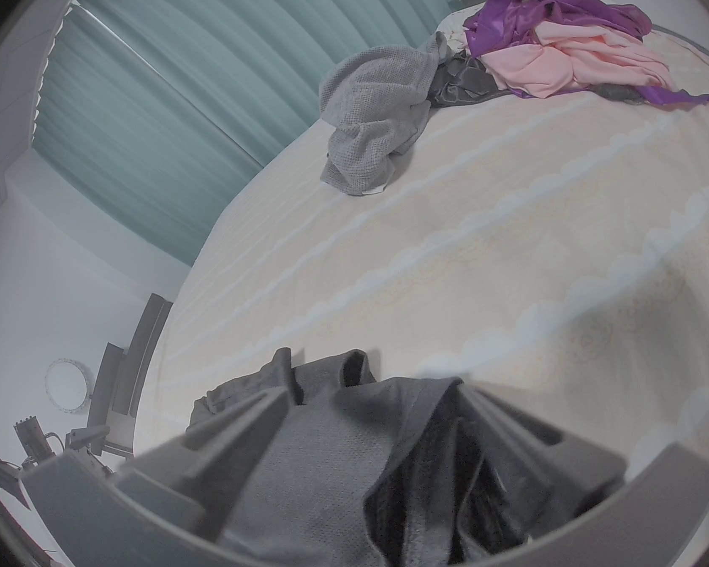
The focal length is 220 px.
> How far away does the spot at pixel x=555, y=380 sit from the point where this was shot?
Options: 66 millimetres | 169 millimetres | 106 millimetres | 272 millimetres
66 millimetres
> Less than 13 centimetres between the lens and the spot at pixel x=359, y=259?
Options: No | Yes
No
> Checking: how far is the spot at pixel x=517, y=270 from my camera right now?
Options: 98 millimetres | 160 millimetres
98 millimetres
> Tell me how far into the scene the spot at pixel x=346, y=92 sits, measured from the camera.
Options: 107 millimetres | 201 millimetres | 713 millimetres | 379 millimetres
201 millimetres
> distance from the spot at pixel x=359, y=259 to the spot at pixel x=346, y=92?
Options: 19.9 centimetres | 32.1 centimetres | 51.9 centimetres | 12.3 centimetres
19.9 centimetres
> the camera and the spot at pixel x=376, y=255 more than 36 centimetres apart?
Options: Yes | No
No
